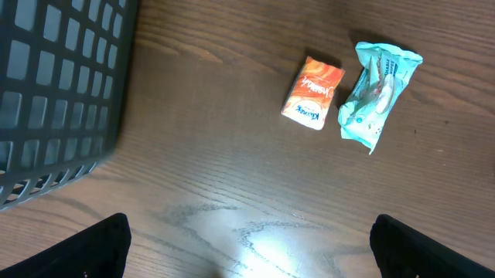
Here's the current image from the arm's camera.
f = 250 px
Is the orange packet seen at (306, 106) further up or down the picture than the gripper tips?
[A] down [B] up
B

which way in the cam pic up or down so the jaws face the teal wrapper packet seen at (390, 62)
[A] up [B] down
A

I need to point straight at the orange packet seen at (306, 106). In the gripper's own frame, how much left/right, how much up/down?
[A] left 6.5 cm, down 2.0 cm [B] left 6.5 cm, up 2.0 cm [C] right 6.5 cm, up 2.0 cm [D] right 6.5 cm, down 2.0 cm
D

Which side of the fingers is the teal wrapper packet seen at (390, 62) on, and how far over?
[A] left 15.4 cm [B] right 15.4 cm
B

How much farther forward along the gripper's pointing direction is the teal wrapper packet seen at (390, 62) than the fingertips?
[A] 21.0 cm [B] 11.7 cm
A

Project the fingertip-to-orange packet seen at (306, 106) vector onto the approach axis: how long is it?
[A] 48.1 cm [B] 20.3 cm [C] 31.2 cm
B

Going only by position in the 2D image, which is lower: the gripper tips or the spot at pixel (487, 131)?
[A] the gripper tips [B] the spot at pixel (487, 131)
A

